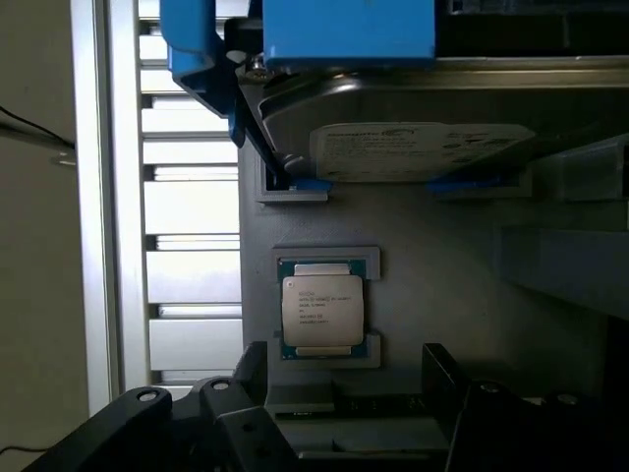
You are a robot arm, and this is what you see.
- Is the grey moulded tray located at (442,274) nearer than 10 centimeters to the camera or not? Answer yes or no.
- No.
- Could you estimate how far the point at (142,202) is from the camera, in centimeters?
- 21.4 centimeters.
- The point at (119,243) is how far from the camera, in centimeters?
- 21.6 centimeters.
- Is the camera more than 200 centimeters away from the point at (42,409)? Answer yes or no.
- No.
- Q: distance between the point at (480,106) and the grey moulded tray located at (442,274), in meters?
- 0.146 meters.
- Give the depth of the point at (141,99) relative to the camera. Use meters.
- 0.211 meters.
